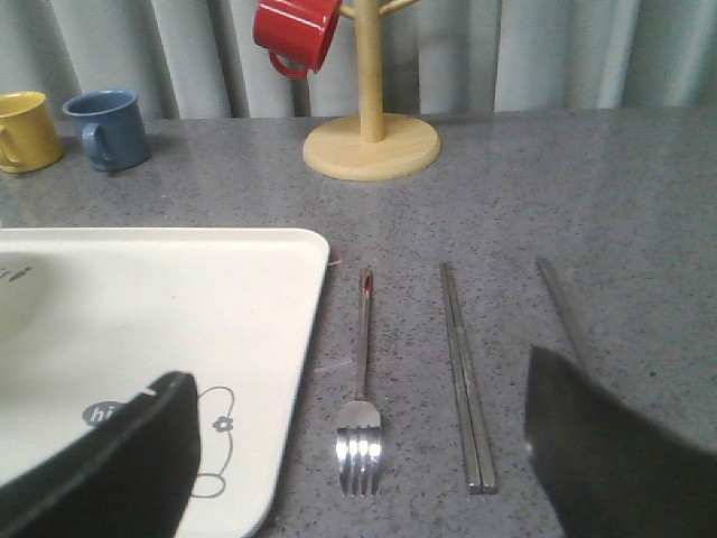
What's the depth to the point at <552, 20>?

Around 605 mm

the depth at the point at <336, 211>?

Around 502 mm

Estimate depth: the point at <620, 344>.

Around 347 mm

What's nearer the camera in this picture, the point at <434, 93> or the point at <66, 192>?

The point at <66, 192>

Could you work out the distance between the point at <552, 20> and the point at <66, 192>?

Around 543 mm

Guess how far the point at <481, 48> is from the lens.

Around 646 mm

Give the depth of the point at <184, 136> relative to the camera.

Around 662 mm

